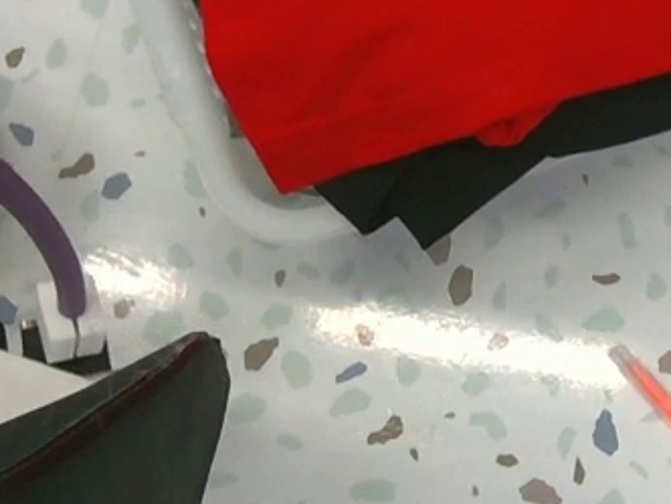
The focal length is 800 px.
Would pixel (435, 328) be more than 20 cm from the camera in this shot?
yes
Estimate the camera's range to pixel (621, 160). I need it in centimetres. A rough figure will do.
41 cm
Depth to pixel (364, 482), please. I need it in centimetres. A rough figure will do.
39 cm
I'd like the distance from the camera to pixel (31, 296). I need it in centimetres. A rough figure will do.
42 cm
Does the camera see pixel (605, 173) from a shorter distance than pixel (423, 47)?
no
